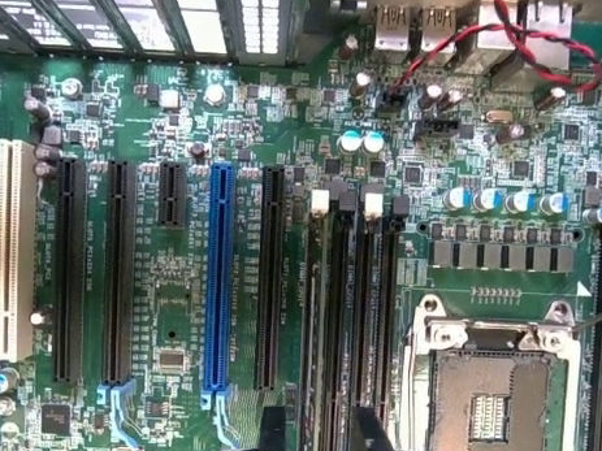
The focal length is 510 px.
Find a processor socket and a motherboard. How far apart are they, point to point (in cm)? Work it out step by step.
Processor socket: at (489, 395), depth ≈ 21.6 cm
Motherboard: at (164, 348), depth ≈ 21.4 cm
Offset across the image ≈ 13.9 cm
Depth offset = 21.6 - 21.4 = 0.2 cm
Straight-line distance = sqrt(offset across the image^2 + depth offset^2) = sqrt(13.9^2 + 0.2^2) = 13.9 cm
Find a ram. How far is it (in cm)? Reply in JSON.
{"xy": [320, 350], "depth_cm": 21.3}
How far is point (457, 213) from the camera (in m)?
0.214
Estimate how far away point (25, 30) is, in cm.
18.8
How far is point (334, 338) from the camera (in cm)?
21.3
